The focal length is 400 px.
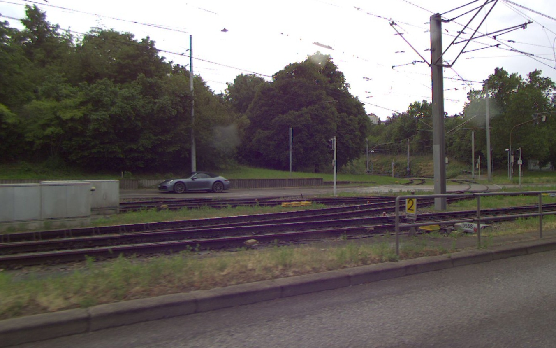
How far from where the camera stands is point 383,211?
534 inches

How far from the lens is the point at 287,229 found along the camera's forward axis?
10133 mm

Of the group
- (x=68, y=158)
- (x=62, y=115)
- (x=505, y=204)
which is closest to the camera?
(x=505, y=204)

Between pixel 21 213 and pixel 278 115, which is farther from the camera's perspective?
pixel 278 115

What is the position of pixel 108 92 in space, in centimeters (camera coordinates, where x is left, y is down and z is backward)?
(1120, -516, -2689)

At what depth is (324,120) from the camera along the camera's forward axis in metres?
42.5

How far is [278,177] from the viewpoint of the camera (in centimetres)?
3180

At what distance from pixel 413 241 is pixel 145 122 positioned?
80.2 feet

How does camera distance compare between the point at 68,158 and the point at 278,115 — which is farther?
the point at 278,115

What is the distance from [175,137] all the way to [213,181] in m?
6.17

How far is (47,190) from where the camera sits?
10.3 meters

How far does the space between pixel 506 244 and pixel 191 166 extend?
25885mm

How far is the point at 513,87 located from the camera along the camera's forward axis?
6168cm

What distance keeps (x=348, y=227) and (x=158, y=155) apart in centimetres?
2262

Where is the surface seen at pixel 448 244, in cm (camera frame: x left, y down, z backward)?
(-285, 113, -675)

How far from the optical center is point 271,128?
138ft

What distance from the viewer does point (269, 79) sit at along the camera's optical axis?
4476cm

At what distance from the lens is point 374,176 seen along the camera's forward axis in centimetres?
4529

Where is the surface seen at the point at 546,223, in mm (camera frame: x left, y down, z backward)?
(-6640, 1168, -9897)

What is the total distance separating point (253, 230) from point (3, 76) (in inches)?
1202

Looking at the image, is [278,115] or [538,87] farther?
[538,87]

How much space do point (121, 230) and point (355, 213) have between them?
20.6 feet

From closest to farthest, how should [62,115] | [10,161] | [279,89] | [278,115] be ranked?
[62,115], [10,161], [278,115], [279,89]
